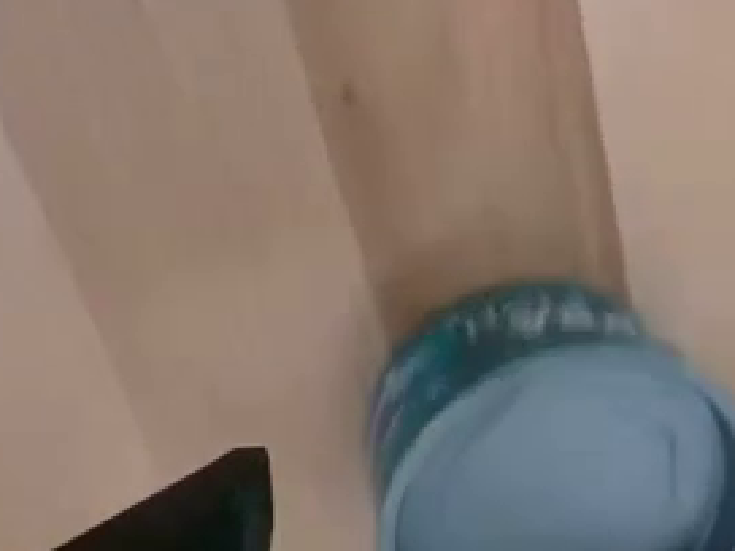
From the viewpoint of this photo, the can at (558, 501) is 13.0 centimeters away.
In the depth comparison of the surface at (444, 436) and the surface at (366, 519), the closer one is the surface at (444, 436).
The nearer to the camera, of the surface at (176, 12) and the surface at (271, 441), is the surface at (176, 12).
